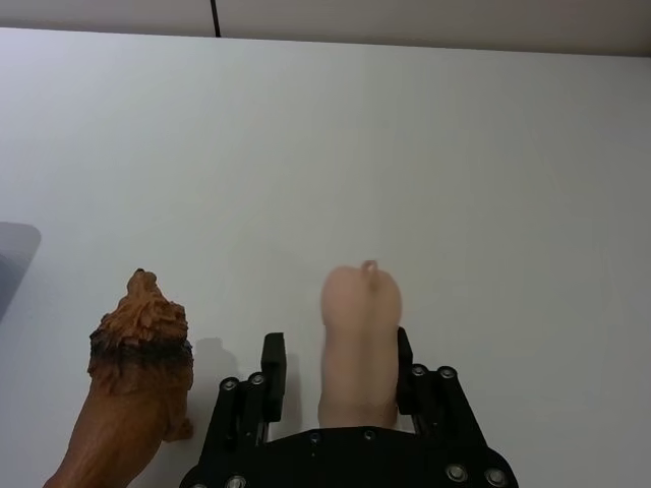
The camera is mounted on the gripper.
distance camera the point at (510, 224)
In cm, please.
23.4 cm.
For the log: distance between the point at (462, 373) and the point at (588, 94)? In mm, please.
272 mm.
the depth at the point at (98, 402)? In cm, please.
12.7 cm.
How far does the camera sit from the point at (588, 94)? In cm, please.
32.0 cm.
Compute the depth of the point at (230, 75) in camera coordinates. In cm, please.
32.3 cm.
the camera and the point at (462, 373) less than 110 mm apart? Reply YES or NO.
NO.
